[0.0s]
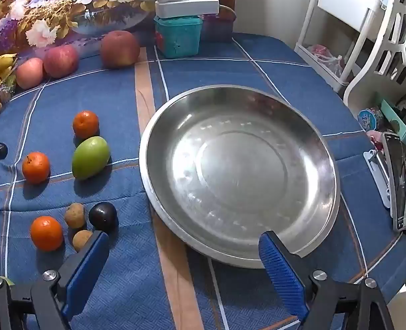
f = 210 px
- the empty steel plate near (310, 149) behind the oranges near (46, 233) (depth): 109mm.
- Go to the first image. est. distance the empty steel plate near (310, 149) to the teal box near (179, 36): 295mm.
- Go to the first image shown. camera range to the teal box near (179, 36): 325mm.
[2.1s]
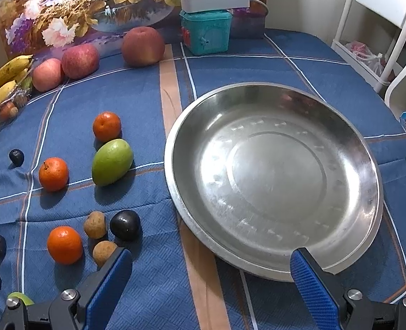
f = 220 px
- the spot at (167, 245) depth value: 182mm.
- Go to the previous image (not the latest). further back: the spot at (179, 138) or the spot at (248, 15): The spot at (248, 15).
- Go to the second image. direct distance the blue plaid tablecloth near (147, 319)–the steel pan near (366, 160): 281mm.
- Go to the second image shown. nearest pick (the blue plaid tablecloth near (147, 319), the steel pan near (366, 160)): The blue plaid tablecloth.
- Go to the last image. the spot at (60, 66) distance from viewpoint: 332mm.
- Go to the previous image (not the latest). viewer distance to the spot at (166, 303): 150mm.
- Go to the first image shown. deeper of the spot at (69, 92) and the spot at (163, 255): The spot at (69, 92).
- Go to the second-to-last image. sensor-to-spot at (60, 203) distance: 186mm.
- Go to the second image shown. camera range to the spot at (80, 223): 192mm.
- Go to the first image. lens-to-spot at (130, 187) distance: 209mm.
